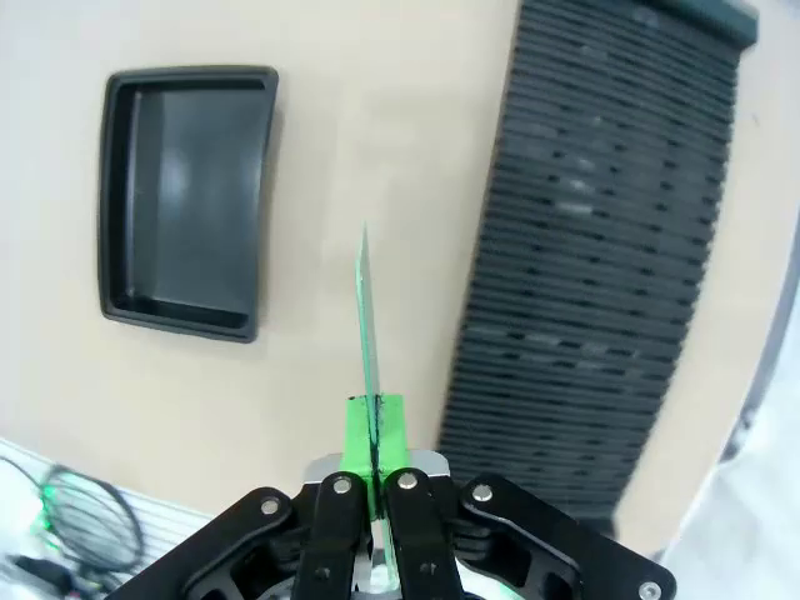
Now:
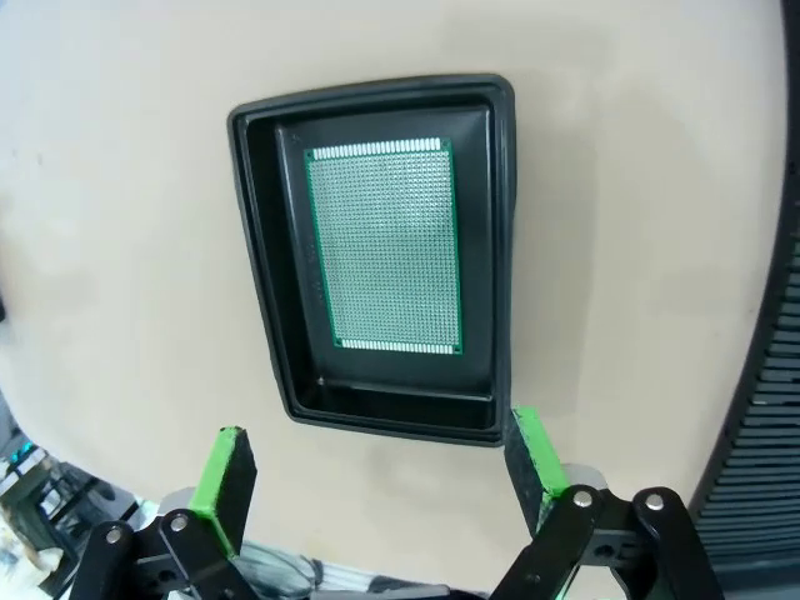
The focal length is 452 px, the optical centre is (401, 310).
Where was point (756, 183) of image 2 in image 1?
[468, 152]
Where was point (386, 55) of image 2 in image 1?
[215, 53]
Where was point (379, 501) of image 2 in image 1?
[170, 417]
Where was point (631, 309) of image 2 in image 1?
[360, 244]
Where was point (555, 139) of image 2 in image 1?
[312, 115]
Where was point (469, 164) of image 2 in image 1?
[251, 129]
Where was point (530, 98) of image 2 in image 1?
[299, 87]
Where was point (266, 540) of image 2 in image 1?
[82, 468]
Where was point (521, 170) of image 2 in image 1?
[286, 135]
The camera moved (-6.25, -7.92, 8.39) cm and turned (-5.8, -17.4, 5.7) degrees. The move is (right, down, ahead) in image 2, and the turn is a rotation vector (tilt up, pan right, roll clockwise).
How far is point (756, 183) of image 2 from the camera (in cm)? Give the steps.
In image 1: (468, 152)
Lens distortion: too large to triangulate
Depth ≈ 17.1 cm
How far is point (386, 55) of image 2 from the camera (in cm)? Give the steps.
In image 1: (215, 53)
Lens distortion: too large to triangulate
Depth ≈ 19.9 cm
